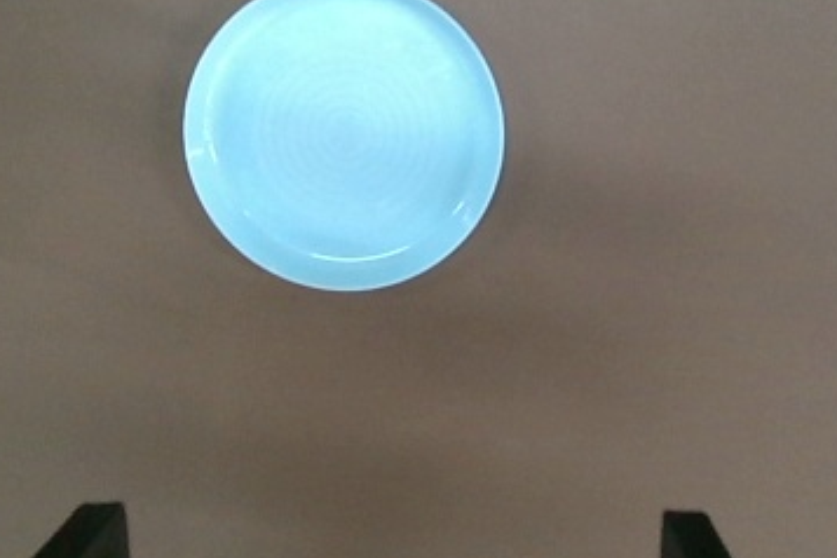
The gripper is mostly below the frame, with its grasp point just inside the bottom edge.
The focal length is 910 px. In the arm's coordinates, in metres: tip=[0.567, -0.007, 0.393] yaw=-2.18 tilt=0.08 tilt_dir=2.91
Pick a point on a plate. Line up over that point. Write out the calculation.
Plate: pixel (345, 116)
Where the gripper would land: (418, 178)
Gap right in the picture ≈ -0.042 m
Gap up in the picture ≈ 0.038 m
Picture right, in the arm's axes = (cos(yaw), sin(yaw)) = (cos(-2.18), sin(-2.18)) = (-0.572, -0.820)
Picture up, in the arm's axes = (-sin(yaw), cos(yaw)) = (0.820, -0.572)
Move = gap right · picture right + gap up · picture up = -0.042 · (-0.572, -0.820) + 0.038 · (0.820, -0.572) = (0.055, 0.013) m
Target = tip + move = (0.567, -0.007) + (0.055, 0.013) = (0.622, 0.006) m
Length of the move = √(0.055² + 0.013²) = 0.057 m
Lined up already (within 0.02 m)? 0.057 ≥ 0.02, so no
